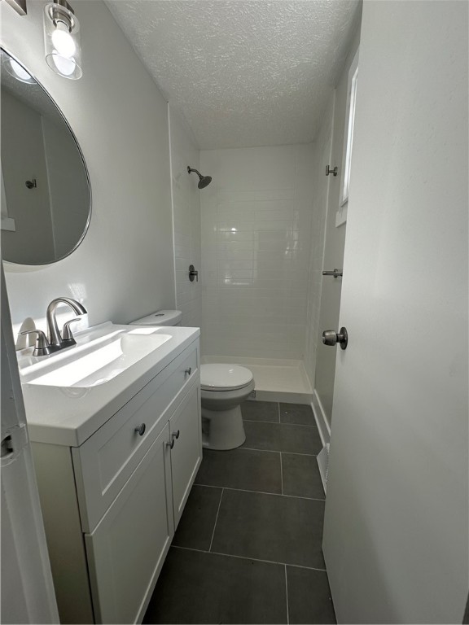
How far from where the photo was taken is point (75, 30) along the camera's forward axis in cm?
86

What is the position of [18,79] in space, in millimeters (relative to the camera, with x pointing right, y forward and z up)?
(-686, 802, 740)

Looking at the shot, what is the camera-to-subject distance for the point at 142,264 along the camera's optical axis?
5.24ft

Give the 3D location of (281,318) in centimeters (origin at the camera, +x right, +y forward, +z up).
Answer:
(53, 287, -7)

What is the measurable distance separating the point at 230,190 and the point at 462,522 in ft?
9.52

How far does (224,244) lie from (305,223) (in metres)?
0.90

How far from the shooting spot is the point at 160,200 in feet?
6.02

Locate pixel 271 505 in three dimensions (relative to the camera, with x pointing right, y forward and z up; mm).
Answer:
(186, 1271, -973)

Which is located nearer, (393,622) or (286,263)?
(393,622)

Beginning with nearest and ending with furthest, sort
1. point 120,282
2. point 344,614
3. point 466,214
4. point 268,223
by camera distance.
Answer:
point 466,214 < point 344,614 < point 120,282 < point 268,223

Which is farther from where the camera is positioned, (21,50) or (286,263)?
(286,263)

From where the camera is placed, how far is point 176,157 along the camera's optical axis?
6.81 ft

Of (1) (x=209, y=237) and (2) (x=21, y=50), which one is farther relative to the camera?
(1) (x=209, y=237)

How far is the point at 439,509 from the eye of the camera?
1.13ft

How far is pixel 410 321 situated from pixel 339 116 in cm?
183

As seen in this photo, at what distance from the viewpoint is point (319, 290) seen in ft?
6.90

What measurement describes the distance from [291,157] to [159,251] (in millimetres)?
1745

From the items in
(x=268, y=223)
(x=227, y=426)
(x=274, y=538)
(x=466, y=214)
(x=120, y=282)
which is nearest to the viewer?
(x=466, y=214)

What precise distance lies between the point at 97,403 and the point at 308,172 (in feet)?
9.14

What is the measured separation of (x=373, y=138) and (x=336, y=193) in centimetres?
122

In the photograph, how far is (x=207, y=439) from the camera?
5.55 ft

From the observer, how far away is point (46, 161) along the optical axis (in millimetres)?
927

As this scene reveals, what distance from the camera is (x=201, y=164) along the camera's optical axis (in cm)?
272
